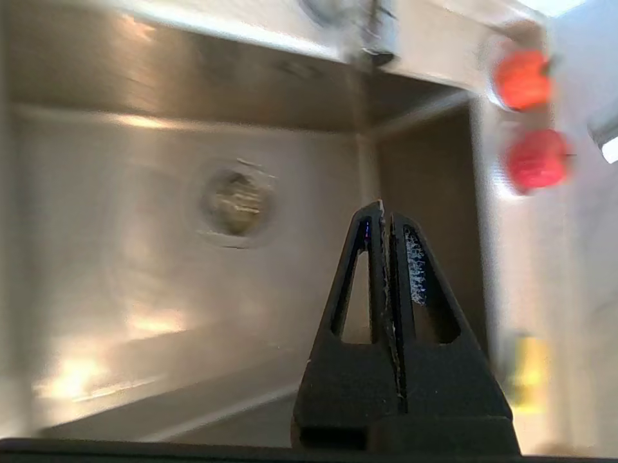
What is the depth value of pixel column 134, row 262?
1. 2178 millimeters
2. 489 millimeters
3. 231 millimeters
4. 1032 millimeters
2
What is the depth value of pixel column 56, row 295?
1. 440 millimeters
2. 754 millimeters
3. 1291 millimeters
1
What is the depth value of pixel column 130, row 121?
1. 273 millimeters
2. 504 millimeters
2
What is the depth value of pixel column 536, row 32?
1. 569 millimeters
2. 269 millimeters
1
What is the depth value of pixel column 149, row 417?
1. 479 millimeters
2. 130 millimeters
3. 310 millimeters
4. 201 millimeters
1
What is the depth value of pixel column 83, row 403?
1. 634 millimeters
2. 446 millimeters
2
